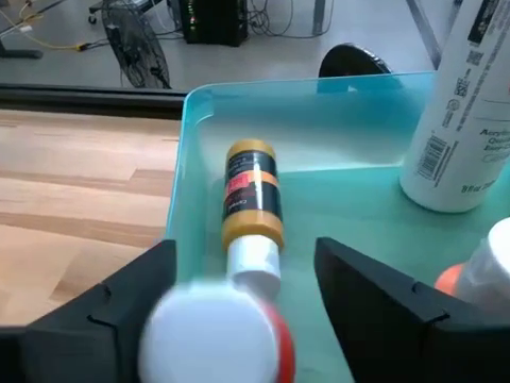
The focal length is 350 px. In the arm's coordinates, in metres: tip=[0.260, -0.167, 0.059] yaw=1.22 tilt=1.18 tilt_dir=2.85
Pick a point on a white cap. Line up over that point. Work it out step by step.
White cap: at (211, 339)
Going straight down, the gripper lands at: (264, 352)
Gap right in the image: about -0.008 m
Gap up in the image: about -0.040 m (measured in the arm's xy plane; from this camera angle, the point appears above the landing spot)
Image right, in the arm's axes = (cos(yaw), sin(yaw)) = (cos(1.22), sin(1.22)) = (0.344, 0.939)
Image up, in the arm's axes = (-sin(yaw), cos(yaw)) = (-0.939, 0.344)
Move = gap right * image right + gap up * image up = -0.008 * (0.344, 0.939) + (-0.040) * (-0.939, 0.344) = (0.035, -0.021) m
New position = tip + move = (0.260, -0.167) + (0.035, -0.021) = (0.295, -0.188) m
Distance to move = sqrt(0.035^2 + (-0.021)^2) = 0.041 m
Lined up to begin with (within 0.02 m)? 0.041 >= 0.02, so no
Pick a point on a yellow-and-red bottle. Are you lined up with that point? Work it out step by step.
Yellow-and-red bottle: at (252, 202)
Going straight down, the gripper lands at: (264, 352)
Gap right in the image: about 0.002 m
Gap up in the image: about 0.066 m
Image right, in the arm's axes = (cos(yaw), sin(yaw)) = (cos(1.22), sin(1.22)) = (0.344, 0.939)
Image up, in the arm's axes = (-sin(yaw), cos(yaw)) = (-0.939, 0.344)
Move = gap right * image right + gap up * image up = 0.002 * (0.344, 0.939) + 0.066 * (-0.939, 0.344) = (-0.061, 0.025) m
New position = tip + move = (0.260, -0.167) + (-0.061, 0.025) = (0.199, -0.142) m
Distance to move = sqrt((-0.061)^2 + 0.025^2) = 0.066 m
Lined up (within 0.02 m)? 0.066 >= 0.02, so no
